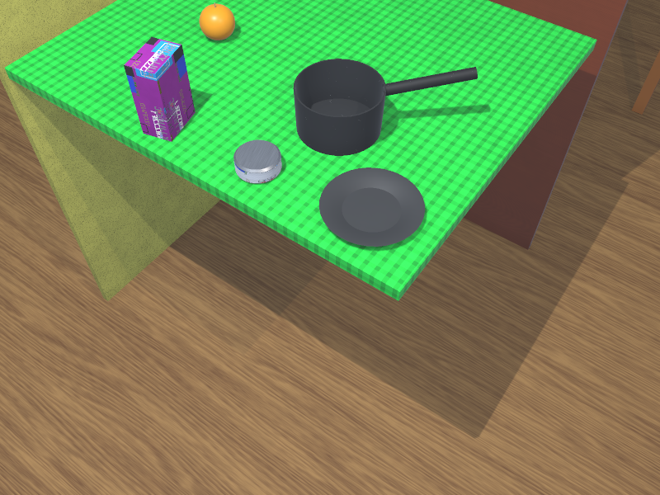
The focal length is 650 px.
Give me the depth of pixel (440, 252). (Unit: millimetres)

Approximately 2195 millimetres.

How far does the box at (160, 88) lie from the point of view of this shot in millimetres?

Approximately 1149 millimetres.

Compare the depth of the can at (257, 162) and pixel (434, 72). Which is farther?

Pixel (434, 72).

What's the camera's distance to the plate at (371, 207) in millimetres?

Approximately 1138 millimetres.

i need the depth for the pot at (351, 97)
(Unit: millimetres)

Approximately 1314 millimetres.

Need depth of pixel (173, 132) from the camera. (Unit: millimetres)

Approximately 1238 millimetres.

